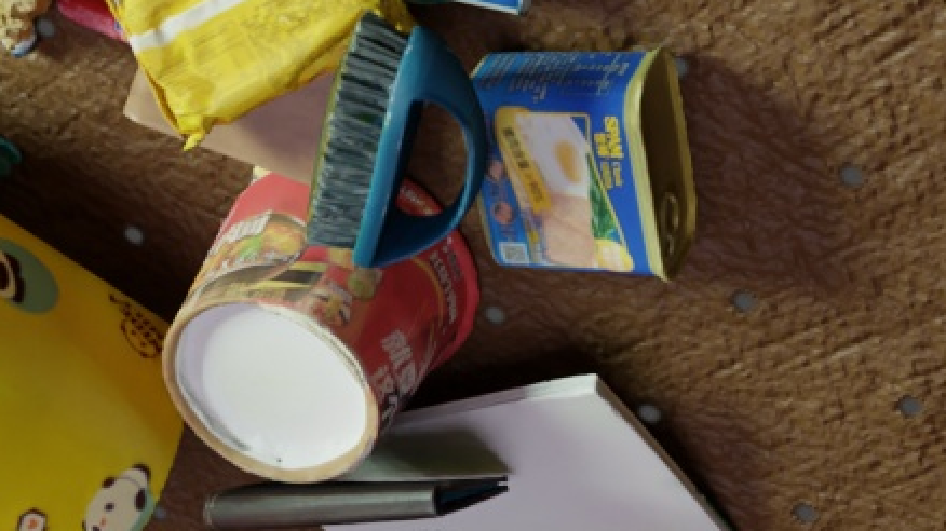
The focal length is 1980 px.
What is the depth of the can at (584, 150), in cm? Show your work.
Edge pixels: (583, 52), (583, 271)
Actual span ≈ 9.7 cm
Span in the image = 271 − 52 = 219 px
Depth = focal length × actual span / span in the image = 1980 × 9.7 / 219 = 87.7 cm
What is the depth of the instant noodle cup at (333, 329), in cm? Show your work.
Edge pixels: (448, 233), (324, 480)
Actual span ≈ 13.3 cm
Span in the image = √((448 − 324)² + (480 − 233)²) = 276 px
Depth = focal length × actual span / span in the image = 1980 × 13.3 / 276 = 95.4 cm
